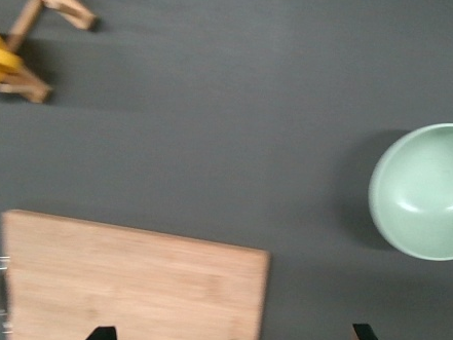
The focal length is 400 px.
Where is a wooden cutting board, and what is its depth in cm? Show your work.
Location: (181, 298)
Endpoints: (9, 296), (258, 337)
Size in pixels = sqrt((258 - 9)^2 + (337 - 296)^2) = 252 px
Actual size ≈ 33.2 cm
Depth = focal length * actual size / size in pixels = 400 * 33.2 / 252 = 52.7 cm
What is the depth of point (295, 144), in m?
0.440
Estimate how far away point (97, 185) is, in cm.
47.9
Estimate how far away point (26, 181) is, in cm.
49.0
